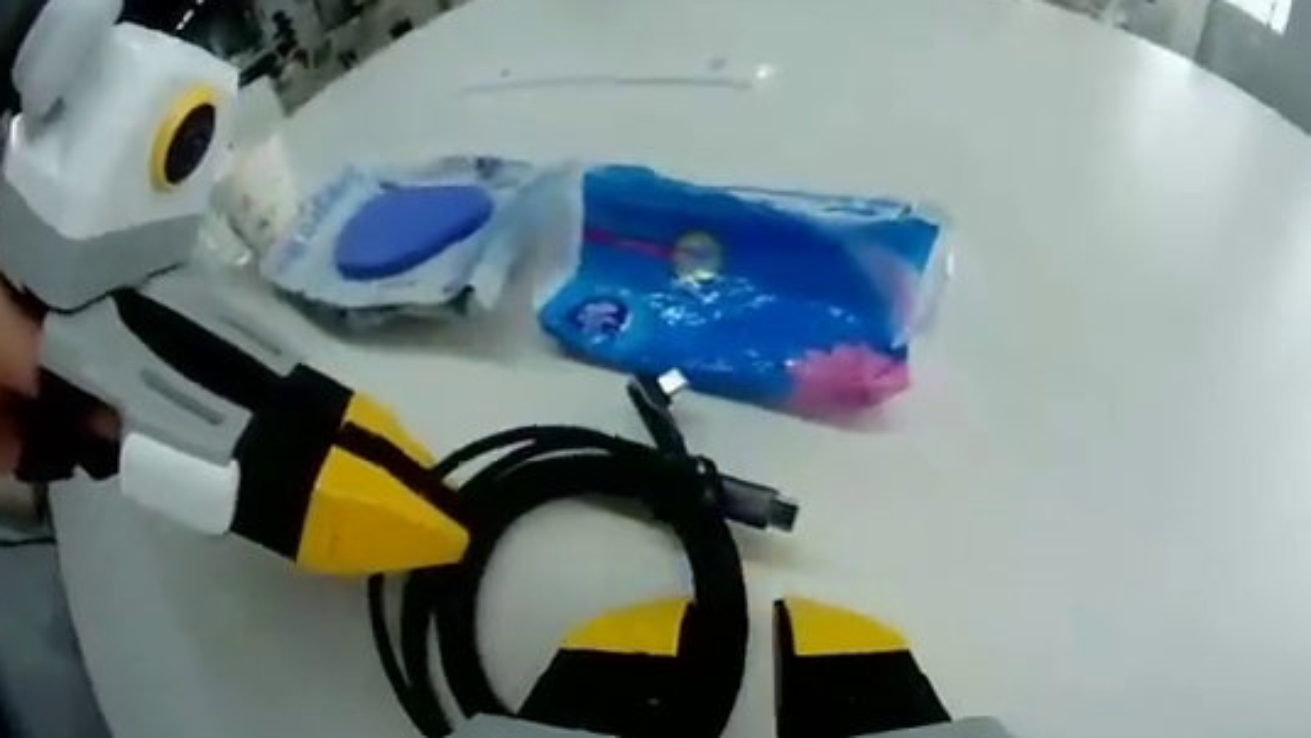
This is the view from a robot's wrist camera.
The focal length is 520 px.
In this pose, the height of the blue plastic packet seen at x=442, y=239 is 3.0 cm.
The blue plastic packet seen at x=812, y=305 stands 3.8 cm high.
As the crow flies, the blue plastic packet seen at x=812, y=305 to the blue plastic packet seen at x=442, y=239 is 16.9 cm.
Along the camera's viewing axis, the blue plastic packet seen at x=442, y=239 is 21.2 cm out.
